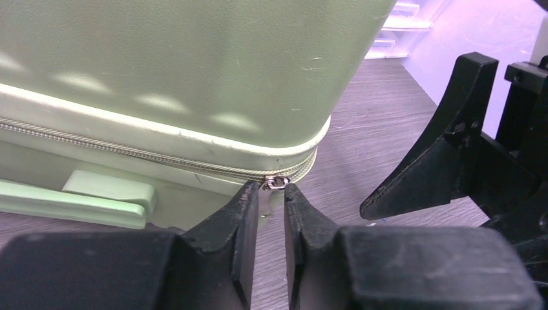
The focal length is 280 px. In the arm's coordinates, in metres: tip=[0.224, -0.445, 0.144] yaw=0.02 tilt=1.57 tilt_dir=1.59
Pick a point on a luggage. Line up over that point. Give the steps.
Luggage: at (170, 96)
Spot straight below the gripper: (269, 190)
Offset right in the image ≈ -0.054 m
Offset up in the image ≈ 0.005 m
Image right, in the arm's axes = (cos(yaw), sin(yaw)) = (cos(0.02), sin(0.02)) = (1.000, 0.020)
Image up, in the arm's axes = (-sin(yaw), cos(yaw)) = (-0.020, 1.000)
Move = offset right * image right + offset up * image up = -0.054 * (1.000, 0.020) + 0.005 * (-0.020, 1.000) = (-0.054, 0.004) m
Goal = tip + move = (0.224, -0.445) + (-0.054, 0.004) = (0.170, -0.441) m
Length of the move = sqrt((-0.054)^2 + 0.004^2) = 0.054 m
Lined up to begin with (within 0.02 m)? 0.054 >= 0.02, so no
